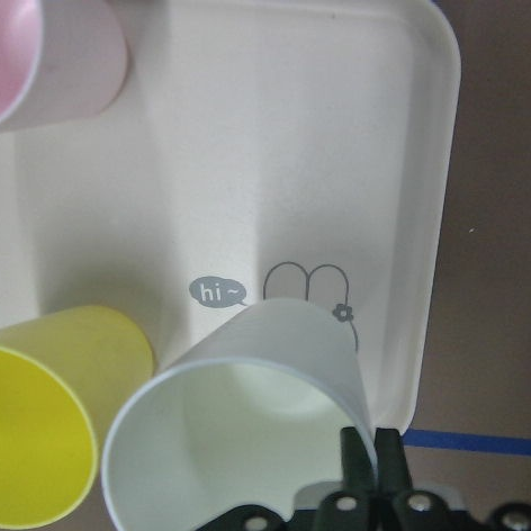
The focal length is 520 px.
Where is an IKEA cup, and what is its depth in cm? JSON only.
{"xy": [55, 376], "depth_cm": 18.5}
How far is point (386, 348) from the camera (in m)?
0.265
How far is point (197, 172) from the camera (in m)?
0.247
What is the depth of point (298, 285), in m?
0.260
